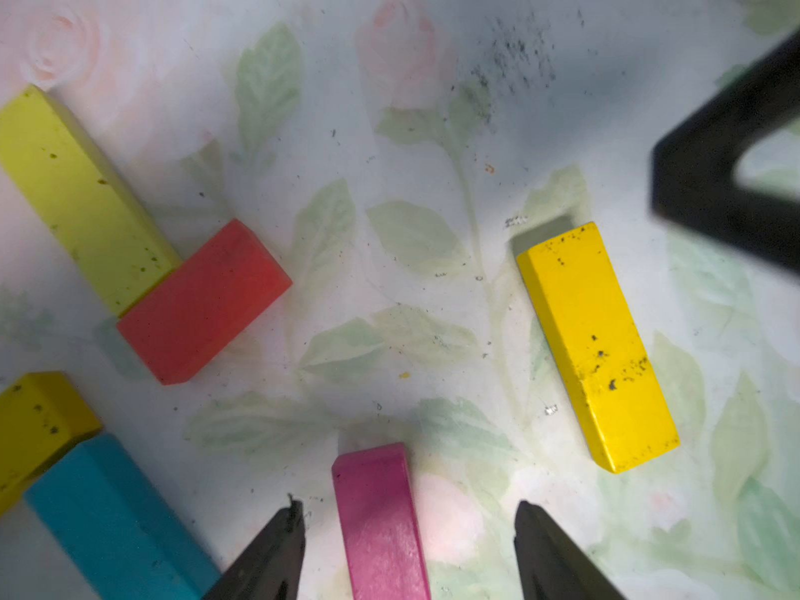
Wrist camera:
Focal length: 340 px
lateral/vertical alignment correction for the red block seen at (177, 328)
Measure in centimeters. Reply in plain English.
The alignment correction needed for the red block seen at (177, 328) in the gripper frame is 8.5 cm to the left and 2.9 cm up.
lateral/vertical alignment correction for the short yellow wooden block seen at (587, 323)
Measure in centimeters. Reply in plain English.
The alignment correction needed for the short yellow wooden block seen at (587, 323) in the gripper frame is 6.7 cm to the right and 2.8 cm up.
